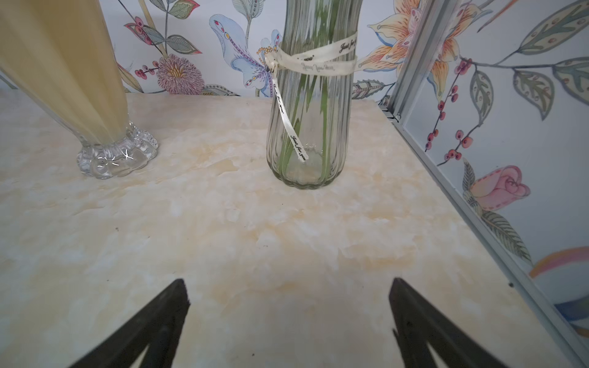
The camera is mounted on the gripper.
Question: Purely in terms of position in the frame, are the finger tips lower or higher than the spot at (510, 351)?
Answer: In the frame, the finger tips appear higher than the spot at (510, 351).

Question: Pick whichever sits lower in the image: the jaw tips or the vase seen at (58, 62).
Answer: The jaw tips are lower in the image.

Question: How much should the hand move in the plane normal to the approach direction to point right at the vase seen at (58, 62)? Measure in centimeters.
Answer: Shift 19.9cm to the left and 9.1cm up.

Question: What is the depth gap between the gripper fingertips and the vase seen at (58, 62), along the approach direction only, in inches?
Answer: 5.3in in the pointing direction.

